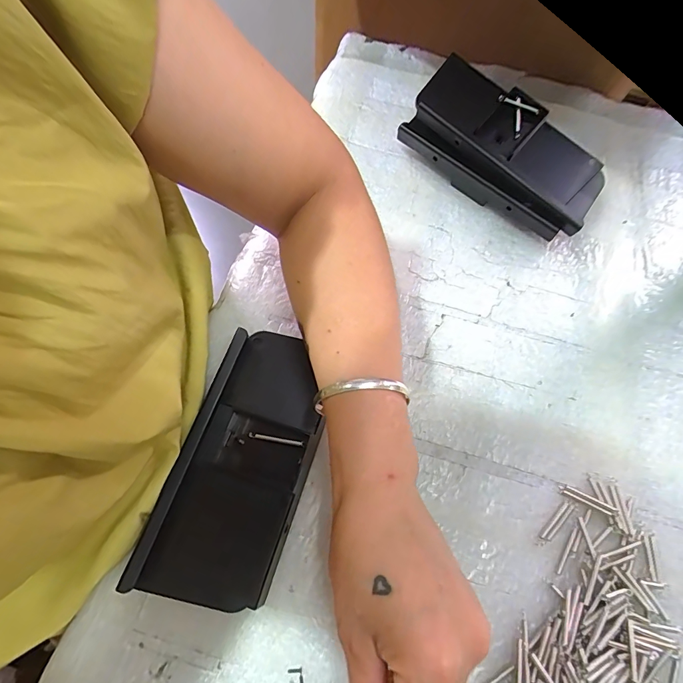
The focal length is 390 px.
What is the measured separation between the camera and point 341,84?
0.40 meters

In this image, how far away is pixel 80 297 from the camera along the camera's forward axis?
14.2cm

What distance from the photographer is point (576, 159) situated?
1.104 ft

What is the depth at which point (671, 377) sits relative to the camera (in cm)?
30.4

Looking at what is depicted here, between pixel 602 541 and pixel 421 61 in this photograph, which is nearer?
pixel 602 541

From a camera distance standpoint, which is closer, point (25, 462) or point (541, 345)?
point (25, 462)

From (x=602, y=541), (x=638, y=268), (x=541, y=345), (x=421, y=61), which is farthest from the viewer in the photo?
(x=421, y=61)

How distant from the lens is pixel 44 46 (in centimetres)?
12.2

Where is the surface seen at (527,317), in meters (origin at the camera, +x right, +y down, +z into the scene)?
(0.151, -0.020, 0.320)

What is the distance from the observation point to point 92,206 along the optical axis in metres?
0.15

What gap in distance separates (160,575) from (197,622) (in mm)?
37

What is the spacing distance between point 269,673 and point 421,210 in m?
0.35

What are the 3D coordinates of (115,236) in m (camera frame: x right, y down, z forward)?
(-0.093, -0.043, 0.162)

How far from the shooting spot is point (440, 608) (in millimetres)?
163

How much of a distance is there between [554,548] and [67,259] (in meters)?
0.31

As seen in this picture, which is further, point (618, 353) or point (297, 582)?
point (618, 353)

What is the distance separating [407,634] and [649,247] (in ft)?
1.23

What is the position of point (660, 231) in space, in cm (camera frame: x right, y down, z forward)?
(29.0, -10.0, 35.7)

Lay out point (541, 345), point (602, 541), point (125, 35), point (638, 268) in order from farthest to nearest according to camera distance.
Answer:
point (638, 268) > point (541, 345) > point (602, 541) > point (125, 35)

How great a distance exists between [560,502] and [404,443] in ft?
0.47

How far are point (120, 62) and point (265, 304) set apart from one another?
185 mm

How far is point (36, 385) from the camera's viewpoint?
13.6cm

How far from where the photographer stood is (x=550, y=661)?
22.9cm
